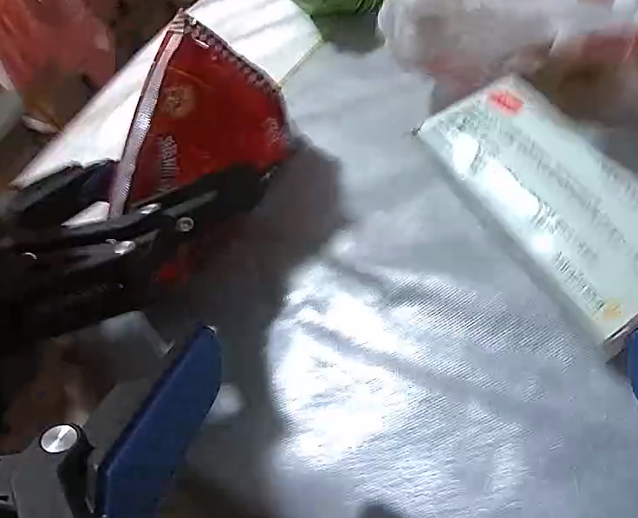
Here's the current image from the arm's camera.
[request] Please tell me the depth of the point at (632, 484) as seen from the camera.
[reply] 10.8 cm
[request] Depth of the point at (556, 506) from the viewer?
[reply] 11.4 cm
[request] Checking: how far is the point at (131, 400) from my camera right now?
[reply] 9.1 cm
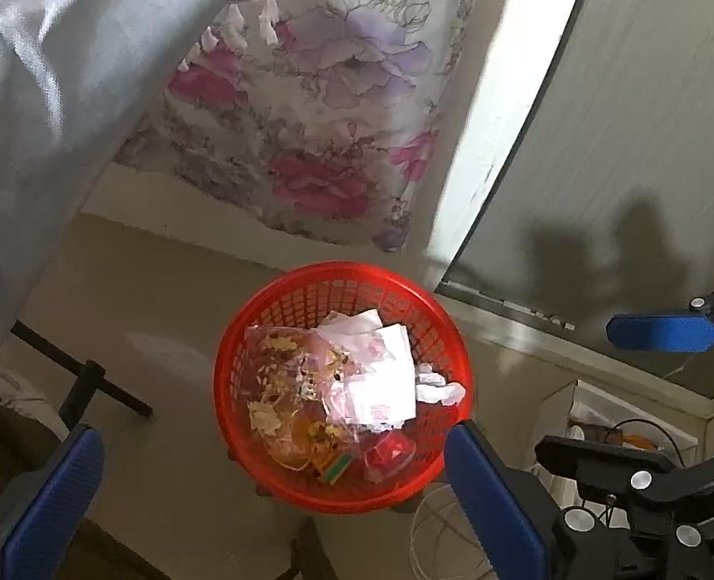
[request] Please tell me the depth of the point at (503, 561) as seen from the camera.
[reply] 7.4 cm
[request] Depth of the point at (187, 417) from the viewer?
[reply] 69.6 cm
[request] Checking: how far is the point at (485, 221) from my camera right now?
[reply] 61.8 cm
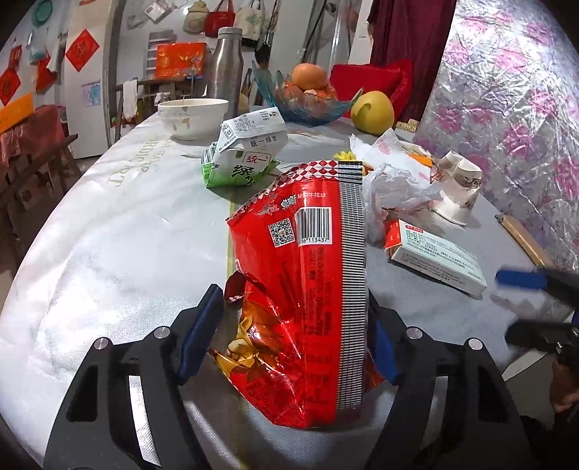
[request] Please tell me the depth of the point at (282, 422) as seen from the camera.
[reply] 6.7 cm
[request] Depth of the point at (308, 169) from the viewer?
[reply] 9.1 cm
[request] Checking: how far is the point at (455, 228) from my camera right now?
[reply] 24.8 cm
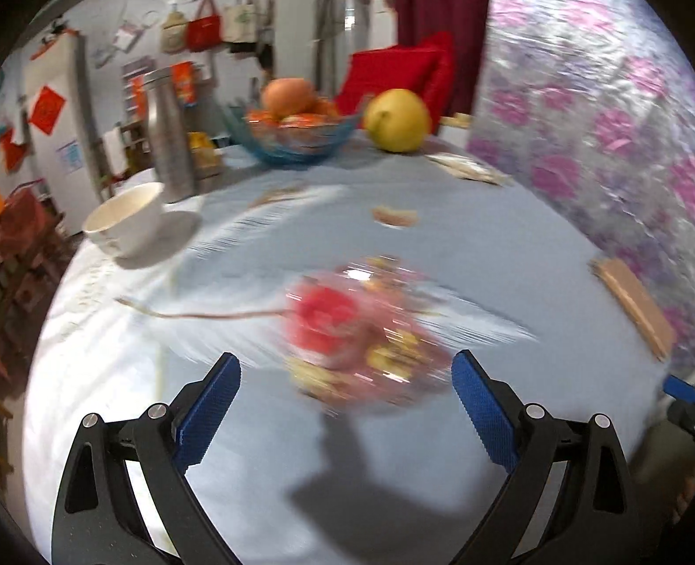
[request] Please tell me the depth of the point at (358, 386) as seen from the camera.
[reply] 16.7 cm
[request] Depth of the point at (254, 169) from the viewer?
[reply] 41.9 cm
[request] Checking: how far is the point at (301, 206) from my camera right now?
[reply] 32.0 cm
